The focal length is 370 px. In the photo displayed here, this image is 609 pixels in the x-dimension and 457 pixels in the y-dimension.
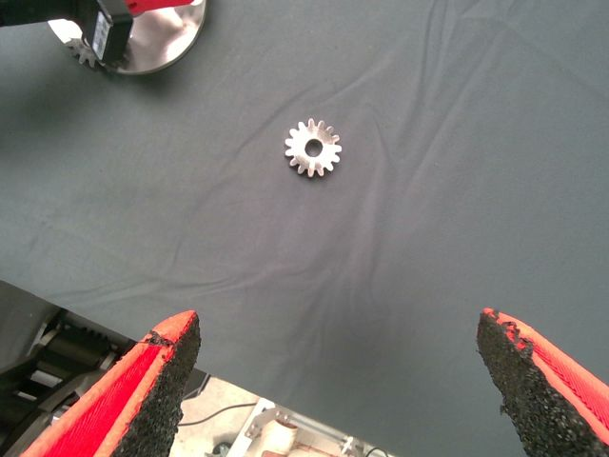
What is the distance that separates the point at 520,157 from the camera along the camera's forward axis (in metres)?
0.376

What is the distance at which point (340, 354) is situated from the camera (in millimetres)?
380

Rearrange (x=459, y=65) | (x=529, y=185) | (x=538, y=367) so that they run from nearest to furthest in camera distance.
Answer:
(x=538, y=367) → (x=459, y=65) → (x=529, y=185)

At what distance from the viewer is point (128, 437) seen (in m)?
0.064

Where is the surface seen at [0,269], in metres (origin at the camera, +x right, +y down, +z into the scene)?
(-0.282, 0.042, 0.330)

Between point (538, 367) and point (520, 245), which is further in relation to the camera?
point (520, 245)

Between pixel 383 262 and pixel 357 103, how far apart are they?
0.159m

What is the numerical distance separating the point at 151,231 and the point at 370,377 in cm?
26.8

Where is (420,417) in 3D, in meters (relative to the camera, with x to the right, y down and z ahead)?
(0.121, 0.213, 0.399)

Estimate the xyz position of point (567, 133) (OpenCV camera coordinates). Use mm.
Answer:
(270, -95, 379)

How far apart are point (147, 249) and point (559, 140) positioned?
432 mm

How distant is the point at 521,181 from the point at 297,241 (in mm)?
243

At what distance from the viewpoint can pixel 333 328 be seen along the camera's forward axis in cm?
37.6

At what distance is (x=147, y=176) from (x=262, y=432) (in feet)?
3.277

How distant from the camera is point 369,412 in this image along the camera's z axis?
1.284 feet

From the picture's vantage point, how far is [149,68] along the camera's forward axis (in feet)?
1.052

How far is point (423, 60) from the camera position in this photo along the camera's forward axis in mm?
352

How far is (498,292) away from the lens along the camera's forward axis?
0.391 meters

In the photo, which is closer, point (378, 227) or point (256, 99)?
point (256, 99)

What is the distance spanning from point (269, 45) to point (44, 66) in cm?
19.8

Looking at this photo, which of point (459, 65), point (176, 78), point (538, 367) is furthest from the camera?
point (459, 65)

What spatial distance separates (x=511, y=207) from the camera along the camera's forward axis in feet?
1.250
